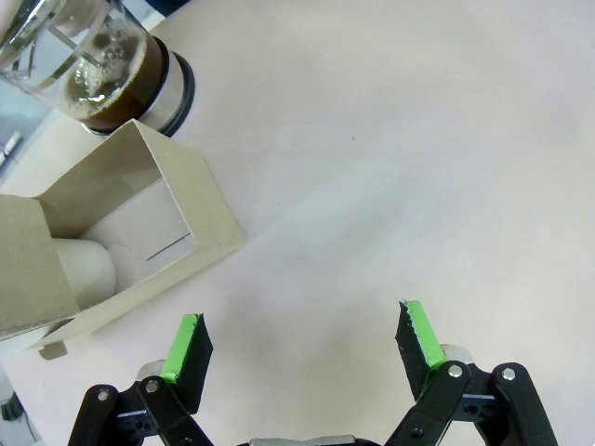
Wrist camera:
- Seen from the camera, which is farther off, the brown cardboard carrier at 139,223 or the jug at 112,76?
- the brown cardboard carrier
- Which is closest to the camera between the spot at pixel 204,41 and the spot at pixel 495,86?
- the spot at pixel 495,86
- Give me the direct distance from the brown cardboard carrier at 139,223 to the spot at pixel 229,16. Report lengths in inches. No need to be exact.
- approx. 8 inches
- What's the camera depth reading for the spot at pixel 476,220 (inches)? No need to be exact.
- approx. 9 inches
